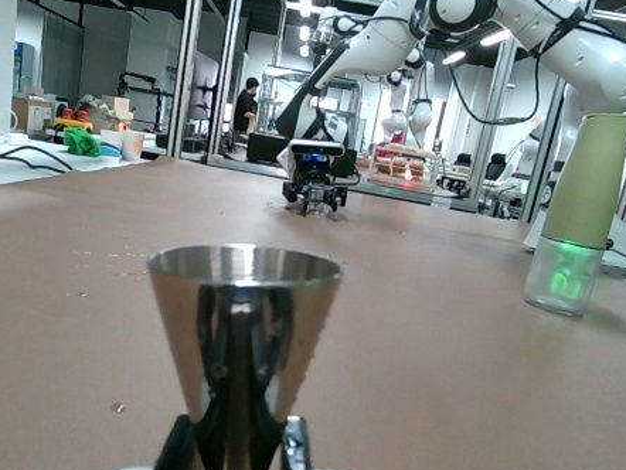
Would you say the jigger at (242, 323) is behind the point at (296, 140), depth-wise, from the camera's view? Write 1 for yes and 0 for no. 0
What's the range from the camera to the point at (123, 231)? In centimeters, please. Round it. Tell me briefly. The estimated depth of the point at (123, 231) from the camera is 66 cm.
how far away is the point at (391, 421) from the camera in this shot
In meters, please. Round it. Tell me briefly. The depth of the point at (391, 421) is 0.32 m.
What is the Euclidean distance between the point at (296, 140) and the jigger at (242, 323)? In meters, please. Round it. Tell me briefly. The 3D distance between the point at (296, 140) and the jigger at (242, 323) comes to 1.06 m.
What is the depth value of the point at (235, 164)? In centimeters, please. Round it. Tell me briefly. Seen from the camera, the point at (235, 164) lies at a depth of 230 cm.
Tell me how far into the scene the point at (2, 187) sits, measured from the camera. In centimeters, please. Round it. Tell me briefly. From the viewpoint of this photo, the point at (2, 187) is 78 cm away.
